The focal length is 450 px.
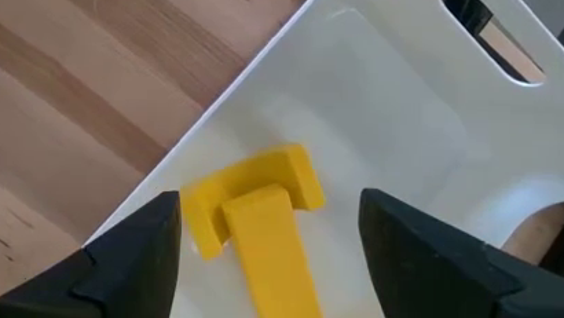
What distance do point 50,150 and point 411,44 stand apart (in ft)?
0.620

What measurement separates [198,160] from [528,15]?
15.1cm

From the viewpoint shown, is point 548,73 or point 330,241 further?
point 330,241

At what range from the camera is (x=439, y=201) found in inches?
10.25

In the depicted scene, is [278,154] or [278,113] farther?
[278,113]

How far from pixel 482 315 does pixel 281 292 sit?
0.160 m

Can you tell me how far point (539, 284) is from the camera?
0.067 metres

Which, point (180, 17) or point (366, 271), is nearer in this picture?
point (180, 17)

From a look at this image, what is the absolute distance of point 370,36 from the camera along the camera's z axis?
240mm

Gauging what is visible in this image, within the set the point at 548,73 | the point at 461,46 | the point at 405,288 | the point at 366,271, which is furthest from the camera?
the point at 366,271

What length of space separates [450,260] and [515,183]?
0.579 feet

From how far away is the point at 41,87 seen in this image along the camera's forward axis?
0.198 m

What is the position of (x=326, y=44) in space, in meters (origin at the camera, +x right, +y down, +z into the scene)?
(0.023, -0.060, 0.234)

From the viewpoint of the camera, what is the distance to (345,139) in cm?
24.3

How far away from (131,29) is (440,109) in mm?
172

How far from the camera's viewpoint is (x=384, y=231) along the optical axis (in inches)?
3.73

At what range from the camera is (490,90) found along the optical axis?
8.76 inches

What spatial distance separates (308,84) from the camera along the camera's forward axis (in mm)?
234

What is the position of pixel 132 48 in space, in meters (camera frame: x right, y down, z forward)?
(-0.073, -0.054, 0.209)

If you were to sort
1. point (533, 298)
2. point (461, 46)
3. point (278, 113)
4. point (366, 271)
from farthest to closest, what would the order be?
point (366, 271) > point (278, 113) > point (461, 46) > point (533, 298)

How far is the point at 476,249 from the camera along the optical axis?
3.09 inches

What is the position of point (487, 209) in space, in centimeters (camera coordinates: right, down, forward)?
(9.9, 2.4, 23.0)

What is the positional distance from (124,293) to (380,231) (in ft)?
0.178
